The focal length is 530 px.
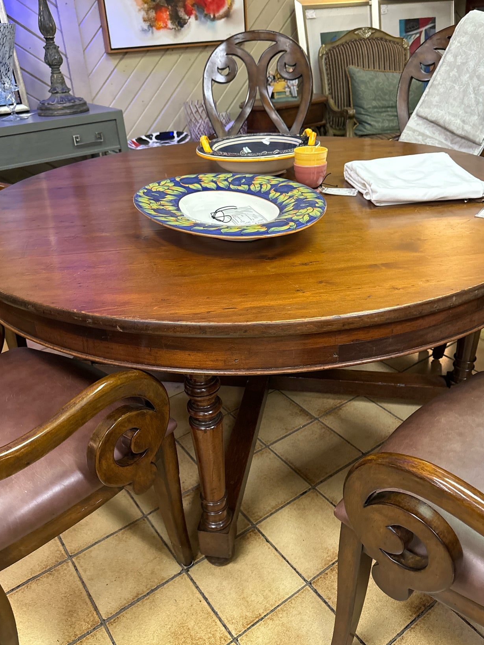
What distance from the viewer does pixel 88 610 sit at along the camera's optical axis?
1246mm

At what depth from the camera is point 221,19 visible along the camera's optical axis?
3.20 metres

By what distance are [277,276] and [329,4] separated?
337 centimetres

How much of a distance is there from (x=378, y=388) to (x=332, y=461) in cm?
33

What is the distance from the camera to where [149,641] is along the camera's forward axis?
1.17m

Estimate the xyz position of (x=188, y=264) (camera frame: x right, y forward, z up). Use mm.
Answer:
(-103, 1023, 112)

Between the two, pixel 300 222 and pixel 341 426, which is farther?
pixel 341 426

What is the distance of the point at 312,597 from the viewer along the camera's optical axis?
1240 millimetres

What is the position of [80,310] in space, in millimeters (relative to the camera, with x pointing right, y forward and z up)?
(-262, 865, 20)

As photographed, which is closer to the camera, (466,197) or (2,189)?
(466,197)

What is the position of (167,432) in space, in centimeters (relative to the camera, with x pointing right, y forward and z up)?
(-15, 109, -22)

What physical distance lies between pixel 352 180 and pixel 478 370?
1038 mm

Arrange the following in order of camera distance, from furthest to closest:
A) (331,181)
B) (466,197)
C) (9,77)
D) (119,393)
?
(9,77) > (331,181) > (466,197) > (119,393)

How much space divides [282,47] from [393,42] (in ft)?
6.17

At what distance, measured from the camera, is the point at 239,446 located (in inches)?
61.6

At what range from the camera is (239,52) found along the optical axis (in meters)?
2.17

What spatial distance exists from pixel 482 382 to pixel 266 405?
3.14 ft

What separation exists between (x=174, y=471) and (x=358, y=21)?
3.72m

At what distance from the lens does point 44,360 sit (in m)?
1.20

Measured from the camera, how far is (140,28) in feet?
9.73

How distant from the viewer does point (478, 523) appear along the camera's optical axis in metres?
0.61

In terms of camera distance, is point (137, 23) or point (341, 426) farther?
point (137, 23)

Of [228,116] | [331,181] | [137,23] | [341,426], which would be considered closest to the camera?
[331,181]
